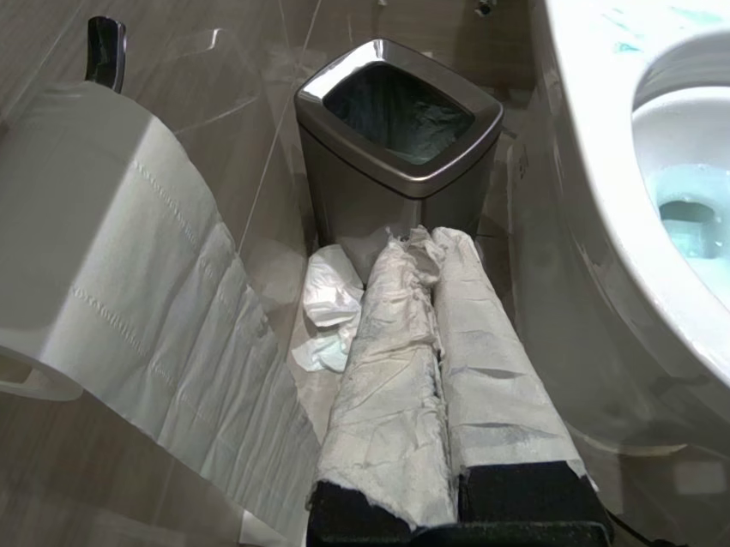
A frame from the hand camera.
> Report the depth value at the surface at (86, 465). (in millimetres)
It's 376 millimetres away.
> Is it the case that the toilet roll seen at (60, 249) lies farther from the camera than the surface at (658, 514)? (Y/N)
N
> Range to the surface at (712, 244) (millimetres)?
The camera is 645 millimetres from the surface at (712, 244).
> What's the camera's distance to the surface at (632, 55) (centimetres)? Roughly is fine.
It's about 53 centimetres away.
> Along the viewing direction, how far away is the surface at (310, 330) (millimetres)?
About 857 millimetres from the camera.
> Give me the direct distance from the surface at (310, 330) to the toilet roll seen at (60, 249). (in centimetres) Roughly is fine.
Close to 67 centimetres.
